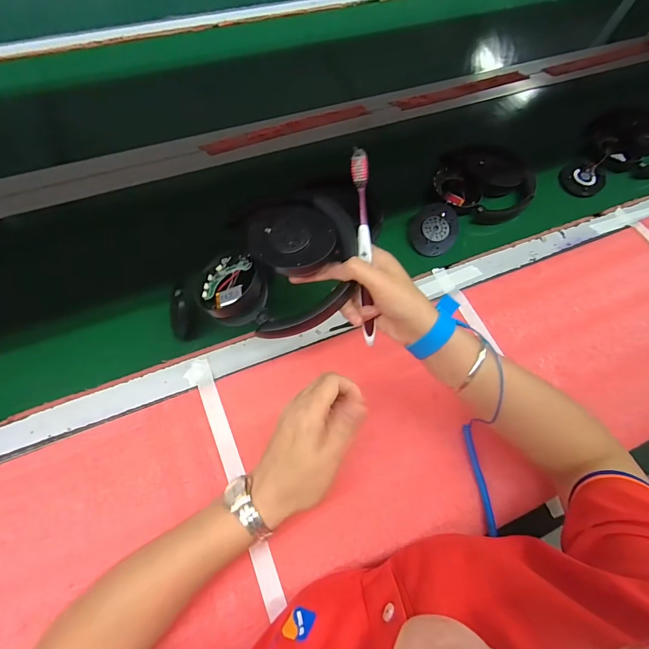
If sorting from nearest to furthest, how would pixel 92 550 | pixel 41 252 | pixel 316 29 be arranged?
pixel 92 550 → pixel 41 252 → pixel 316 29

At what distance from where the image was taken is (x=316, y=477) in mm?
262

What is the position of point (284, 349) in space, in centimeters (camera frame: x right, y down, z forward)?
(-5.1, 3.2, 45.7)

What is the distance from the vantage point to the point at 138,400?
0.42 metres

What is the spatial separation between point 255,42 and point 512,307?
71.9cm

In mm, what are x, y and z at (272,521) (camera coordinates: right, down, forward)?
(-40, 150, 271)

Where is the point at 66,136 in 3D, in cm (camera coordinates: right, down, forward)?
(-52.9, -38.5, 72.8)

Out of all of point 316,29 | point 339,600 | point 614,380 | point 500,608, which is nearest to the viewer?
point 500,608

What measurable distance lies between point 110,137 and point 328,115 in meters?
0.48

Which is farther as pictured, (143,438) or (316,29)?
(316,29)

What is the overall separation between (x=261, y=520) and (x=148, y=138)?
81.8 centimetres

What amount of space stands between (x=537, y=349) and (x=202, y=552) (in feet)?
1.46

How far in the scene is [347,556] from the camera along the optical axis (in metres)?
0.36

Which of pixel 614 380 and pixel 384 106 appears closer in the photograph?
pixel 614 380

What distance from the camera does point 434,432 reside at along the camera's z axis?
16.11 inches

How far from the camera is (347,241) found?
0.35m

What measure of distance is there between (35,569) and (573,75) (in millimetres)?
1146

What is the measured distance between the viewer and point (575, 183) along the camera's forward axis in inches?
23.50

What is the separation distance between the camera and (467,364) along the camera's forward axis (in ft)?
1.09

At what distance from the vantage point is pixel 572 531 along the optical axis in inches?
11.09

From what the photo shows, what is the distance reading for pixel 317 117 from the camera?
0.63m

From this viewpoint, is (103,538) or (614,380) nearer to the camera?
(103,538)

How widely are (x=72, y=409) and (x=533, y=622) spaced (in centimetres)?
47.0
